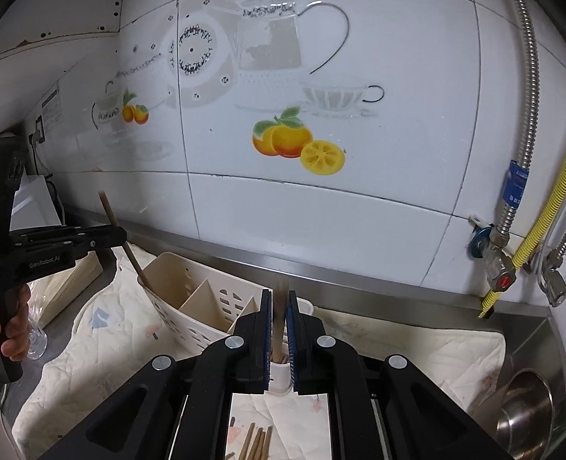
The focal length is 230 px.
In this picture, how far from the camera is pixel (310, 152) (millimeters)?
around 230 millimetres
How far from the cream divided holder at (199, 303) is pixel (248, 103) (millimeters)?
around 232 millimetres
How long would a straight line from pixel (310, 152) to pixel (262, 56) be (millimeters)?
around 115 millimetres
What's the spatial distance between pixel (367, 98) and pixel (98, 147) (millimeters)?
around 446 millimetres
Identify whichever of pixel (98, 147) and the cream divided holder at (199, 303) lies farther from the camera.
pixel (98, 147)
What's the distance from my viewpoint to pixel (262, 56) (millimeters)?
around 186 millimetres
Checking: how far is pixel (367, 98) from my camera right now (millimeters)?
around 183 millimetres
